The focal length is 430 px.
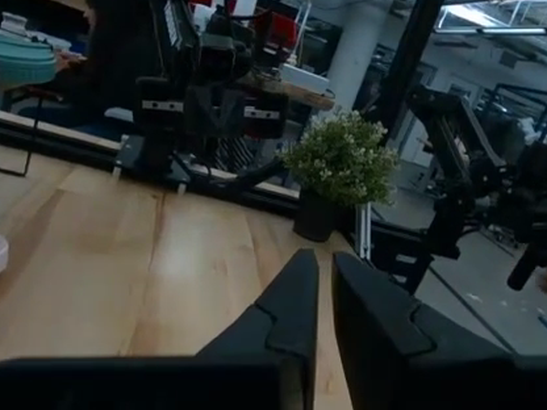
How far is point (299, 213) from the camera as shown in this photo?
731 millimetres

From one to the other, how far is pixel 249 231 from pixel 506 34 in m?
6.025

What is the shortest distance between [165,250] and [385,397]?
488mm

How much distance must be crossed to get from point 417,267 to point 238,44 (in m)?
0.584

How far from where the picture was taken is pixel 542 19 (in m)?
5.255

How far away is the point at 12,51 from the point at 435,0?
703 mm

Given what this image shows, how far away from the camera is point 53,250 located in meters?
0.451

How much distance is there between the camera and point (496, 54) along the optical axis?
5400mm

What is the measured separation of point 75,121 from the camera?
1691 mm

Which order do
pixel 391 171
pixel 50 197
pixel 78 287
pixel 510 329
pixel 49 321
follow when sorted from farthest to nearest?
pixel 510 329 > pixel 391 171 > pixel 50 197 > pixel 78 287 > pixel 49 321

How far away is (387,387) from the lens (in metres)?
0.066

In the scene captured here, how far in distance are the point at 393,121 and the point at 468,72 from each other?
5484 mm

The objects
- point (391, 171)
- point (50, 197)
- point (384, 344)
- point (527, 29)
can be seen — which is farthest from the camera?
point (527, 29)

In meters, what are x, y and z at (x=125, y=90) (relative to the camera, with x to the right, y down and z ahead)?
(-0.599, -0.467, 1.733)

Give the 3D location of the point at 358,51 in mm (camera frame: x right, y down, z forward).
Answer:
(1114, -2009, 5509)

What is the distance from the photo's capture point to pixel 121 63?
5.623 ft

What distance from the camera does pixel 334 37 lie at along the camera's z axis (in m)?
5.473

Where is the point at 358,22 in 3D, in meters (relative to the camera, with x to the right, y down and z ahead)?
(1.100, -2.358, 5.428)

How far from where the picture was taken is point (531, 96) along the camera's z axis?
5321 millimetres

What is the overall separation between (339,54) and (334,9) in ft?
1.848

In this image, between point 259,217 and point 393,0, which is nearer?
point 259,217

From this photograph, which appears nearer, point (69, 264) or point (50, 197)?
point (69, 264)

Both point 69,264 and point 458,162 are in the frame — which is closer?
point 69,264
